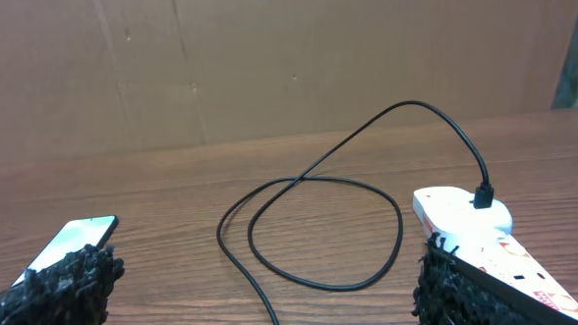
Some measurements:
side-to-side offset of the phone from fingertips 24.0 centimeters to the left
What's the distance from my viewpoint to the phone? 42.2 centimeters
